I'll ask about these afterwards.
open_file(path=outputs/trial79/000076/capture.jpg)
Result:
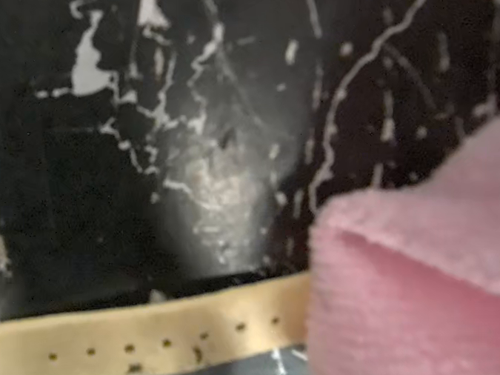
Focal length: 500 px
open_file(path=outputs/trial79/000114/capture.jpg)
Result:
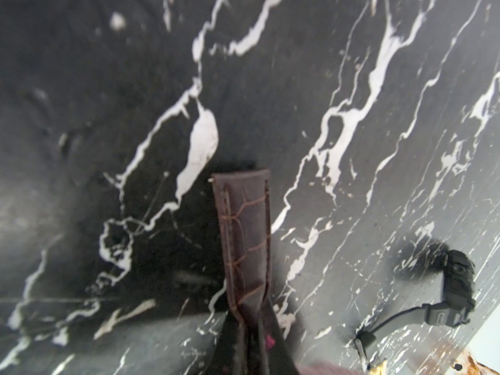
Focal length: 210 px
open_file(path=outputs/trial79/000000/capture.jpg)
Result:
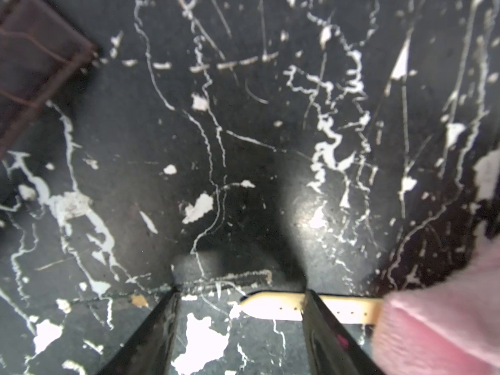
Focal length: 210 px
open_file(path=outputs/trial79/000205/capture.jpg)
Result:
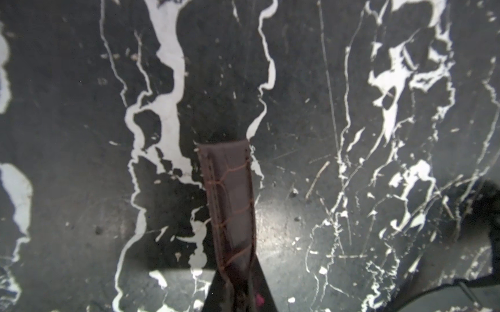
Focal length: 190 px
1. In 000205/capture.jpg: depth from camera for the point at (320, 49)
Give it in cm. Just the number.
7.8
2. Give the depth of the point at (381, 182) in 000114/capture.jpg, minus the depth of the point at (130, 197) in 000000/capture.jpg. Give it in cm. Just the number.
2.7
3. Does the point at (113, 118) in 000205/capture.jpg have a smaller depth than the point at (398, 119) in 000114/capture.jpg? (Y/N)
Y.
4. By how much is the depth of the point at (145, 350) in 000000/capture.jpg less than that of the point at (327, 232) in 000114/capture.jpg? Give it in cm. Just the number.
4.1
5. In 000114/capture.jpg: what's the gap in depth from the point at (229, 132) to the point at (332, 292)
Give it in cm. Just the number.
6.5
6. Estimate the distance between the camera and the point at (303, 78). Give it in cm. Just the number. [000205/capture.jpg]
7.9
